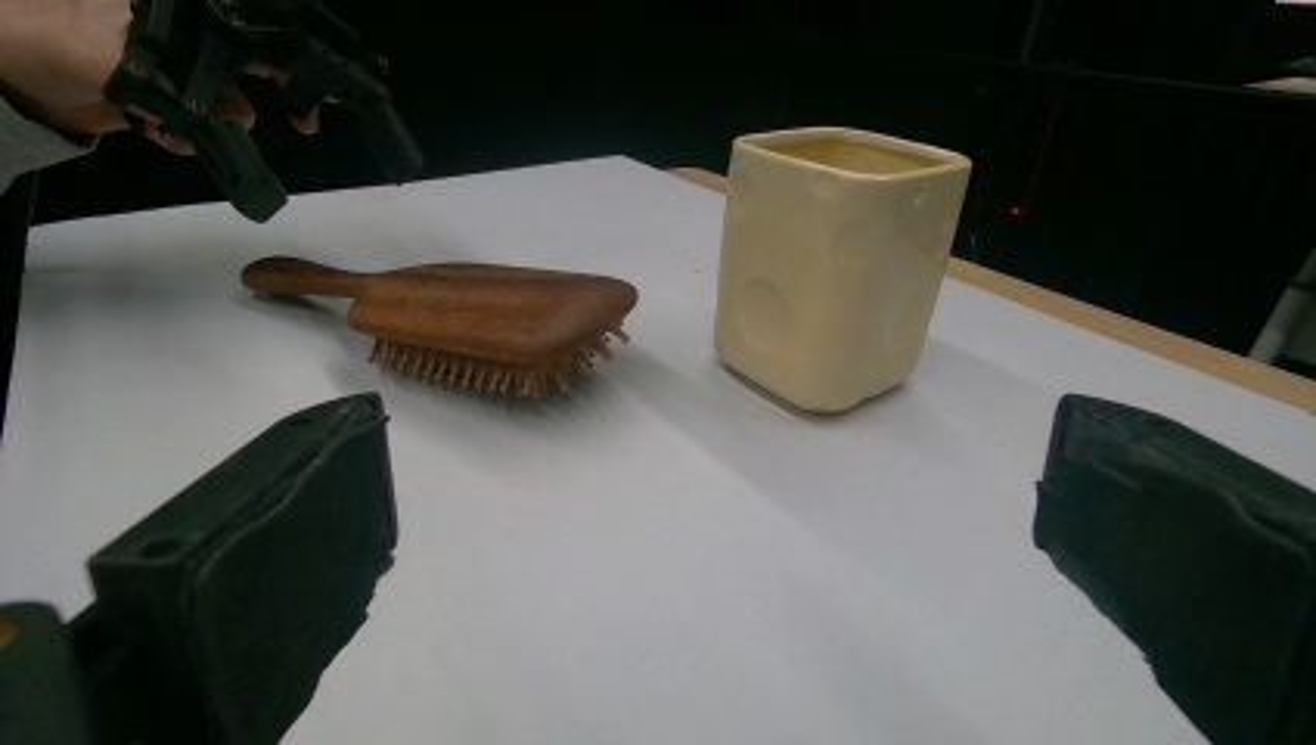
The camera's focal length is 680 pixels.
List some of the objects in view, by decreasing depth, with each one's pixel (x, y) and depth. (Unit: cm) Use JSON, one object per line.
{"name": "brown wooden hairbrush", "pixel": [482, 327], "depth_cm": 27.4}
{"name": "cream ceramic cup", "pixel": [839, 240], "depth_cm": 25.8}

